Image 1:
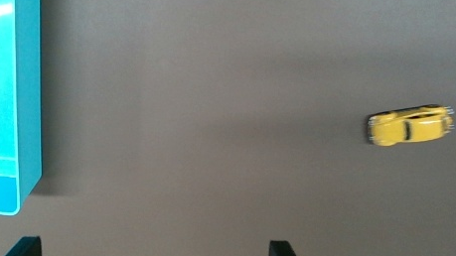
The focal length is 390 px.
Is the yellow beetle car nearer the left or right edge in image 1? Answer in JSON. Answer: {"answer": "right"}
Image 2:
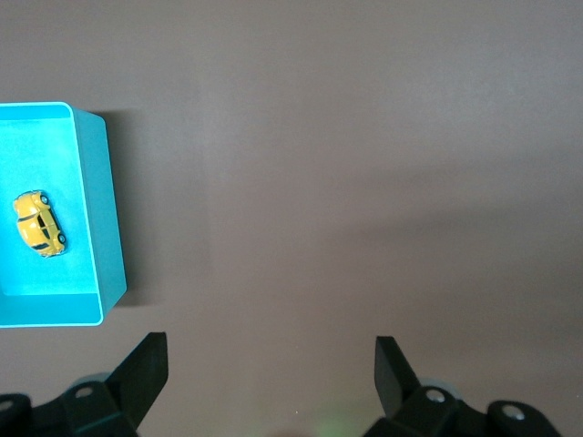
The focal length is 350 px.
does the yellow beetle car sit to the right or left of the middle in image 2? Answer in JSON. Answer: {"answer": "left"}
